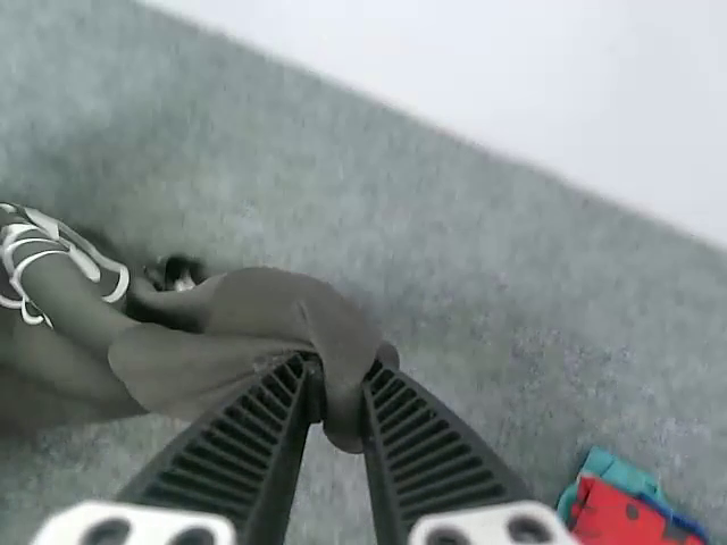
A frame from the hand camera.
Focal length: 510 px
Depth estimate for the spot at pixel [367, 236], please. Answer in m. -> 0.402 m
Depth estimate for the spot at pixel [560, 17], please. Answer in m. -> 0.363 m
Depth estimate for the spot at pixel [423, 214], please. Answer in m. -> 0.421 m
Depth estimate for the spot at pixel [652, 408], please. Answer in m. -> 0.399 m
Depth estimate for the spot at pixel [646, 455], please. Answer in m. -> 0.384 m
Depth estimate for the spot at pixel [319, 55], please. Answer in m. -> 0.440 m
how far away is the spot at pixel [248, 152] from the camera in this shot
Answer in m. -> 0.408 m
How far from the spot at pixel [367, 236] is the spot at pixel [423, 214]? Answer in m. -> 0.053 m
